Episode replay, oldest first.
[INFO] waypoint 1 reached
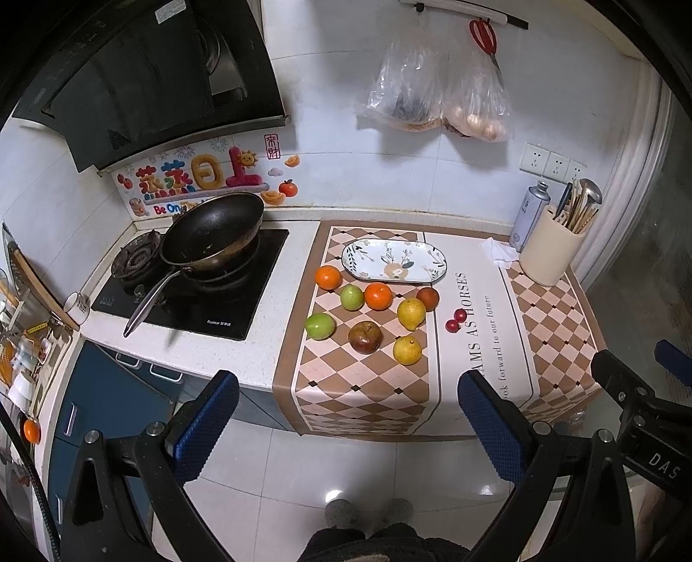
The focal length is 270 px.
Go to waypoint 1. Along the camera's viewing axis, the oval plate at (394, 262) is 70.1 centimeters out.
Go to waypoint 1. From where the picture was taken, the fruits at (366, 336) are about 50.7 centimeters away.
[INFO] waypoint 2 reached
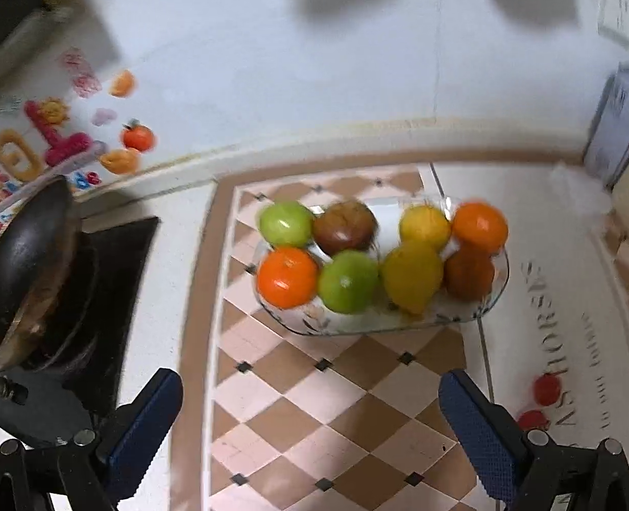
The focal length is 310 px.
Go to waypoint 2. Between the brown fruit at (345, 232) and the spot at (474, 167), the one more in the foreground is the brown fruit at (345, 232).
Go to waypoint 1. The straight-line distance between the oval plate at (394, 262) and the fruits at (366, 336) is 27.1 centimeters.
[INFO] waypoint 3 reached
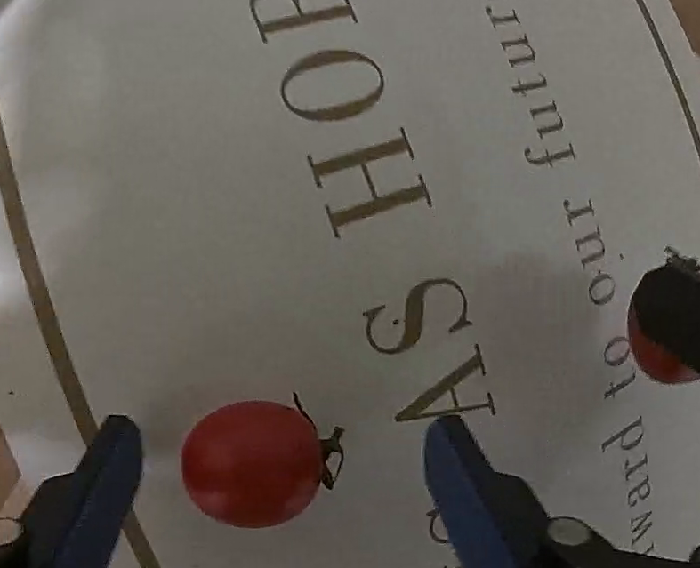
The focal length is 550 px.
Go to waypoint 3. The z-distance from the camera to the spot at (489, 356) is 14.7 centimeters.
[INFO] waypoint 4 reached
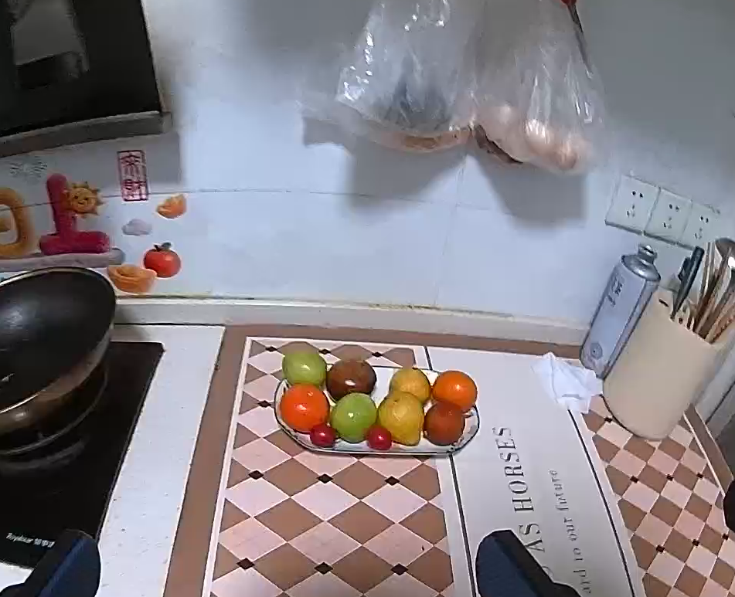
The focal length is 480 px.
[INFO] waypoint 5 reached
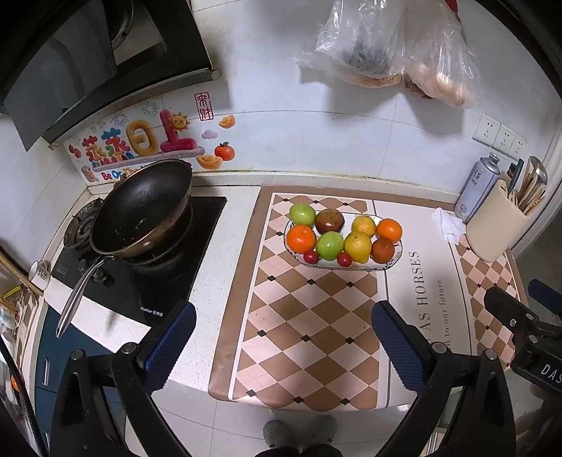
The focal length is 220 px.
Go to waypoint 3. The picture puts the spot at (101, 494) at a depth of 8.6 centimeters.
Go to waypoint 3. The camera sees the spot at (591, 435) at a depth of 15.7 centimeters.
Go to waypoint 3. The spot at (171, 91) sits 12.5 centimeters from the camera.
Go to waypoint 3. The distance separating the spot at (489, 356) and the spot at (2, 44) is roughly 15.8 centimeters.
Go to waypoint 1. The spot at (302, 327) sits 58.3 centimeters from the camera.
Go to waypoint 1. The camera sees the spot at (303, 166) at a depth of 71.5 centimeters.
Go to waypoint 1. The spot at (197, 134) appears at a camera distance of 54.1 centimeters.
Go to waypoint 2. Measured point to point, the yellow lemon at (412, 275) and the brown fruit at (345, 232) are 7.9 centimeters apart.
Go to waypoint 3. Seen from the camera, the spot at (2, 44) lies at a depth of 11.3 centimeters.
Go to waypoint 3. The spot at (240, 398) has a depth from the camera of 12.9 centimeters.
